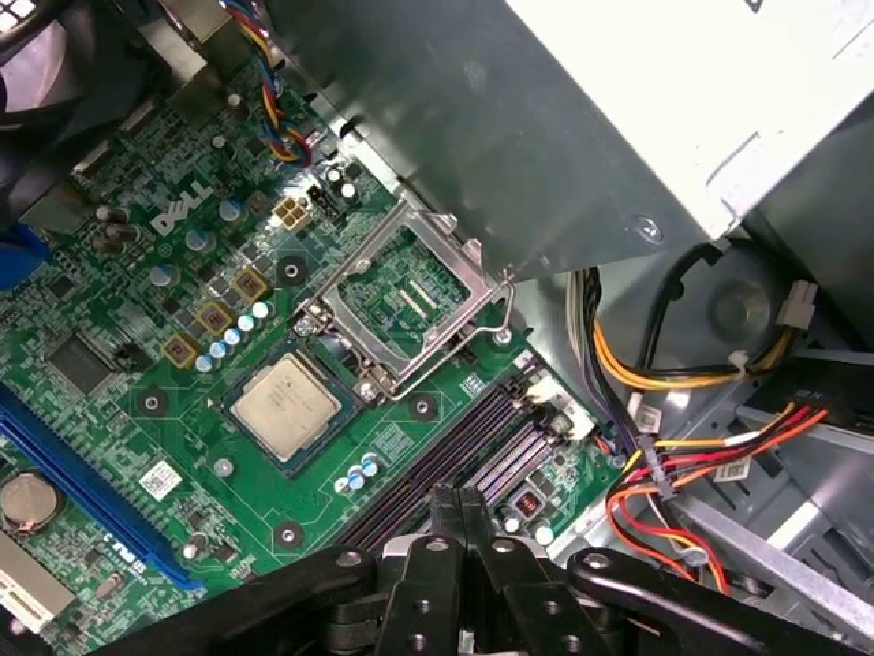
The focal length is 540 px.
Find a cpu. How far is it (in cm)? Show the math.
Pixel: (288, 407)
Endpoints: (254, 376), (316, 438)
Size in the image = √((316 - 254)² + (438 - 376)²) = 88 px
Physical size ≈ 3.4 cm
Distance = focal length × physical size / size in the image = 540 × 3.4 / 88 = 20.9 cm
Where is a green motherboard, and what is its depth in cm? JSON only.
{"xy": [124, 258], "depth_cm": 20.6}
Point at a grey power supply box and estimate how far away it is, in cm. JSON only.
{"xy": [574, 125], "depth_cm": 8.7}
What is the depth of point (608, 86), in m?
0.078
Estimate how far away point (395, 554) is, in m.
0.113
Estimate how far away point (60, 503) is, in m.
0.203
